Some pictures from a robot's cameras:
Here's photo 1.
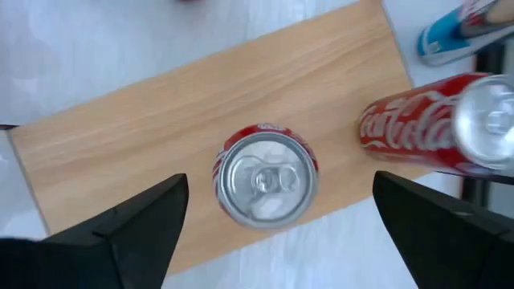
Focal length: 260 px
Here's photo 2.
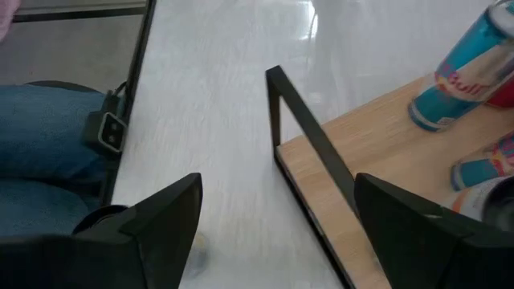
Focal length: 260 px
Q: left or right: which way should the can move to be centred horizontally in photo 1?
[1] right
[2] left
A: [2] left
